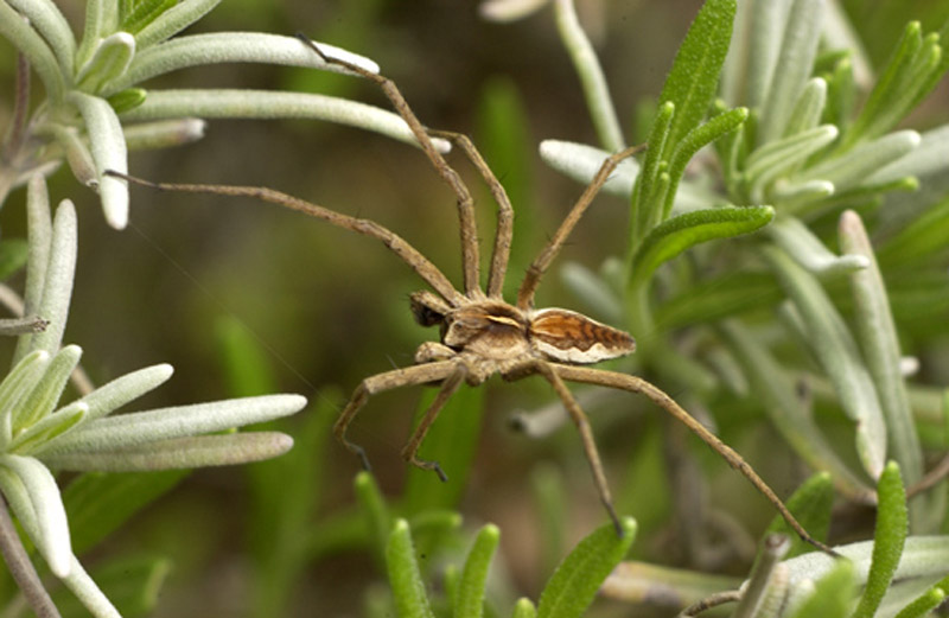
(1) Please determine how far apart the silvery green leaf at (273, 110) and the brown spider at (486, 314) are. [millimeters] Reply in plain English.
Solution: The Euclidean distance from the silvery green leaf at (273, 110) to the brown spider at (486, 314) measures 19 millimeters.
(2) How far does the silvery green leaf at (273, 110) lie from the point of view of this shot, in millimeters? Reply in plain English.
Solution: The range from the camera to the silvery green leaf at (273, 110) is 78 millimeters.
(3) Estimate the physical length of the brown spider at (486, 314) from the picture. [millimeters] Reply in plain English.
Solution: The length of the brown spider at (486, 314) is about 47 millimeters.
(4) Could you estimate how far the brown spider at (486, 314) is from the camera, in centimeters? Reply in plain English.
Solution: From where the picture was taken, the brown spider at (486, 314) is about 8.8 centimeters away.
